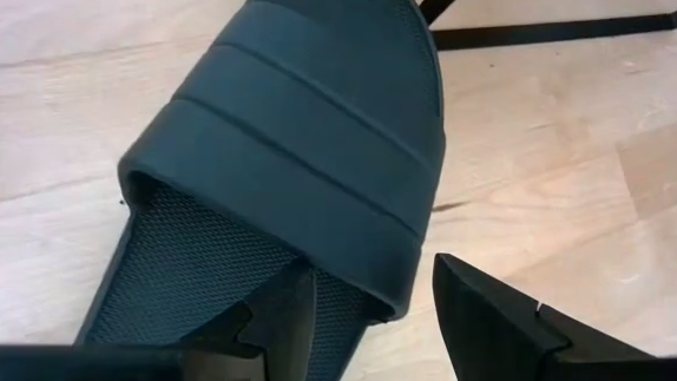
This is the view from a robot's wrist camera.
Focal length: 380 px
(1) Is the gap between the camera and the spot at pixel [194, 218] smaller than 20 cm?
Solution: yes
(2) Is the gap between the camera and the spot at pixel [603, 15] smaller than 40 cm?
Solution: yes
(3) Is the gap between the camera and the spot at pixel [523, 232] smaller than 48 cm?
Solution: yes
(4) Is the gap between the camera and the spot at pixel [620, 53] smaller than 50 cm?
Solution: yes
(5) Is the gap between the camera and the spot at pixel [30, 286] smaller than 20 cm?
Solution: yes
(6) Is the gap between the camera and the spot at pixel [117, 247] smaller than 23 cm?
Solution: yes
